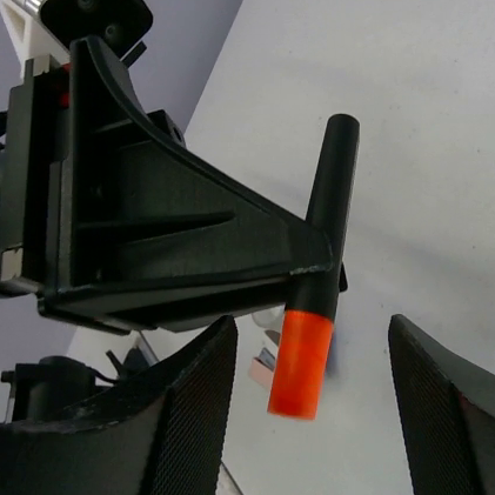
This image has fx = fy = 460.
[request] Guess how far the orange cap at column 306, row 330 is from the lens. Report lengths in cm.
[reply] 14.3
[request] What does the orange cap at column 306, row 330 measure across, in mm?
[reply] 15
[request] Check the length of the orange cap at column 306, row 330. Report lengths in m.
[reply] 0.032
